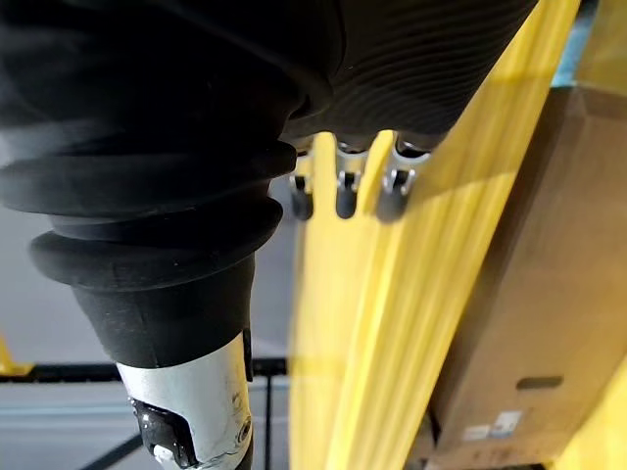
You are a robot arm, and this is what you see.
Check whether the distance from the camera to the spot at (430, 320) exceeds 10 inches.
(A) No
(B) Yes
A
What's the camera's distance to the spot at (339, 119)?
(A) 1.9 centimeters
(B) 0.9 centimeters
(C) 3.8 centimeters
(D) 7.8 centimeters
D
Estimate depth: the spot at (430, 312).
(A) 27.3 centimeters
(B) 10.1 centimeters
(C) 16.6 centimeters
C
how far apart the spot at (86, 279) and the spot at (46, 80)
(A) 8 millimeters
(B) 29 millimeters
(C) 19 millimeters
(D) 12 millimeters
B
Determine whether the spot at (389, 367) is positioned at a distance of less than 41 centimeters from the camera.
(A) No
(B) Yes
B
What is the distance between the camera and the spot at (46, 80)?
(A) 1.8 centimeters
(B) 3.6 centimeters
B
